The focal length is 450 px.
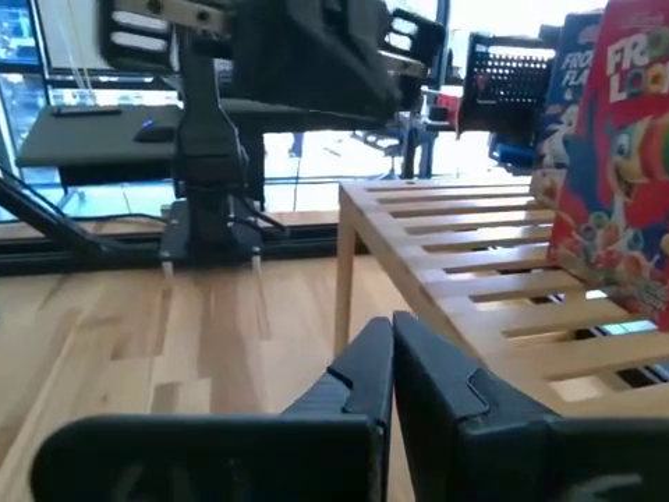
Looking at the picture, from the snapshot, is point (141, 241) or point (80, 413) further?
point (141, 241)

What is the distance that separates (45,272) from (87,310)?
0.372ft

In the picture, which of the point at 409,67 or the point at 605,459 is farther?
the point at 409,67

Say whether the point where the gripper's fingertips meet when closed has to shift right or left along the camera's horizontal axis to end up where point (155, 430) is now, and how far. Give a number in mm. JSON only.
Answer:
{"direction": "left", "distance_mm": 29}

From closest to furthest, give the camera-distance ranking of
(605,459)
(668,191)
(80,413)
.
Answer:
(605,459) < (668,191) < (80,413)

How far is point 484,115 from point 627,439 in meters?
2.494

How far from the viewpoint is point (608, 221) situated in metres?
0.195

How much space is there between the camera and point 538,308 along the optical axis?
18.8cm

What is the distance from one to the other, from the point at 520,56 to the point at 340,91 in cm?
242.8

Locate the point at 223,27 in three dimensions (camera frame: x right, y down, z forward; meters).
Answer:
(-0.050, -0.101, 0.205)

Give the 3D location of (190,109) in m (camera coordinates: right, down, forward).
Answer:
(-0.161, -0.159, 0.511)

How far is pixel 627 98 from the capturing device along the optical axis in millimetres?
180

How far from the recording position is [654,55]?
0.168 m

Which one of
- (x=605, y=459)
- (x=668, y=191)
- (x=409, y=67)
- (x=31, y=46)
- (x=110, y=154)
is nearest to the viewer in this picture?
(x=605, y=459)

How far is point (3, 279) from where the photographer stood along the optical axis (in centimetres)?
53.3

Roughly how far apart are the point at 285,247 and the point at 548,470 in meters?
0.578

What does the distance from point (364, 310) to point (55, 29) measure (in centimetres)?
318.4

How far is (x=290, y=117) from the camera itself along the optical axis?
0.952 meters

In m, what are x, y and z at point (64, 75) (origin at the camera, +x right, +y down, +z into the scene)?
(-1.704, -1.107, 2.895)

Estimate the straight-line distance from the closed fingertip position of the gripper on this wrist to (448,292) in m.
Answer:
0.097

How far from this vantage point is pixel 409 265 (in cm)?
22.2

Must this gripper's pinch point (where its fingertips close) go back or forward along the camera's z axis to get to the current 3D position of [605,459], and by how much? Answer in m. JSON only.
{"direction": "back", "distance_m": 0.075}

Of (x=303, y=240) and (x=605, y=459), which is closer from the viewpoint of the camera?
(x=605, y=459)

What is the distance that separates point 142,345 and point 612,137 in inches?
16.06

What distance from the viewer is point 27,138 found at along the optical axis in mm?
864

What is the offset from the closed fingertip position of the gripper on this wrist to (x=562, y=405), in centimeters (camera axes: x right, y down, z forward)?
(5.5, 2.9, 2.6)

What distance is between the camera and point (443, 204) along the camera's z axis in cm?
30.9
